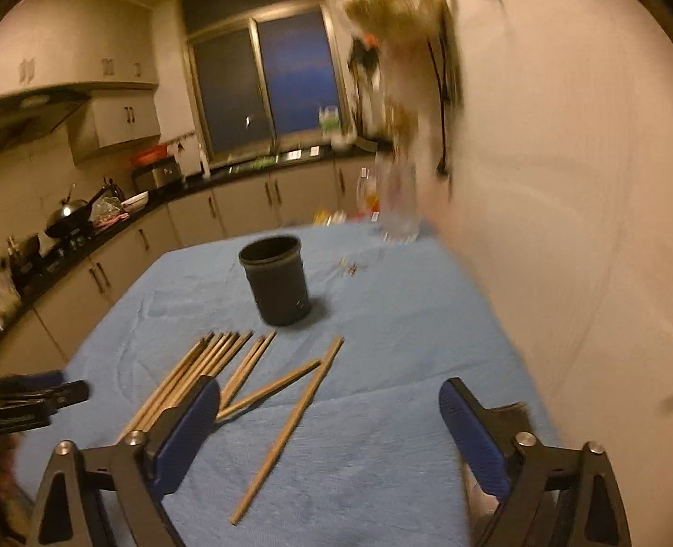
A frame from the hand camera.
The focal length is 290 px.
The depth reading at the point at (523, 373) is 0.247 m.
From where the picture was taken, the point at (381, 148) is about 1.445 m away.
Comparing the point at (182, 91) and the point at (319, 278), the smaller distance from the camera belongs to the point at (319, 278).
